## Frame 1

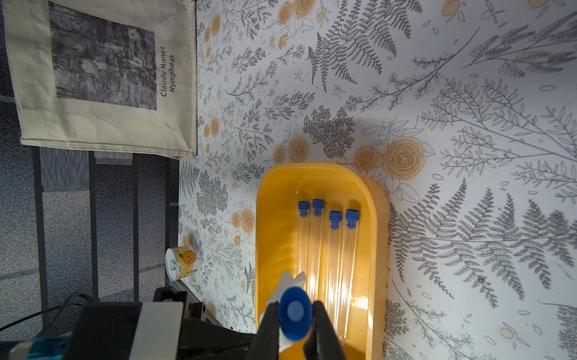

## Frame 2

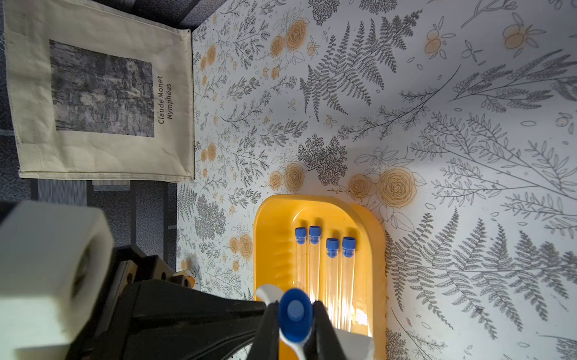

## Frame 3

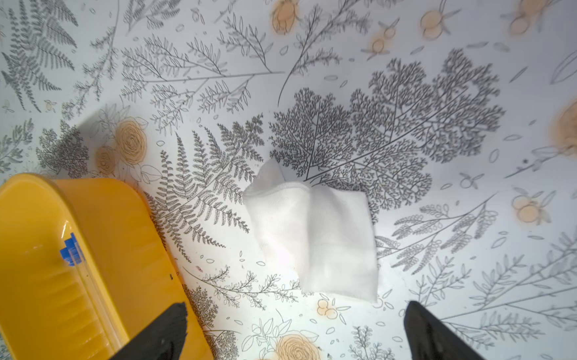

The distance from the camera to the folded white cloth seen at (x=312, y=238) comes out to 16.8 cm.
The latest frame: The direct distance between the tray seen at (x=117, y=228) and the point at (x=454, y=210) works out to 24.1 cm.
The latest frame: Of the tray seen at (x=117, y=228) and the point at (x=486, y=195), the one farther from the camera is the tray seen at (x=117, y=228).
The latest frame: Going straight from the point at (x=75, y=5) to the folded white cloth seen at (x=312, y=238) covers 29.1 cm.
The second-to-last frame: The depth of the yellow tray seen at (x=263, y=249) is 29.9 cm.
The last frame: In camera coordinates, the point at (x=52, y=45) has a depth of 22.9 cm.
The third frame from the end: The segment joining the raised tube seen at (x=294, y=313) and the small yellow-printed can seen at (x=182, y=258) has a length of 53.5 cm.
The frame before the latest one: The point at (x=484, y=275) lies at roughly 18.2 cm from the camera.
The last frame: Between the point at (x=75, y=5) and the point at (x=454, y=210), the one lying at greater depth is the point at (x=75, y=5).
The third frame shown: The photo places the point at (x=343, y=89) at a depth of 15.0 cm.
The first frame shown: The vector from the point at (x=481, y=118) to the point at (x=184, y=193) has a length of 63.9 cm.
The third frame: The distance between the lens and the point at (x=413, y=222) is 14.5 cm.
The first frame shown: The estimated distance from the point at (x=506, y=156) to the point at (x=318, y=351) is 20.9 cm.
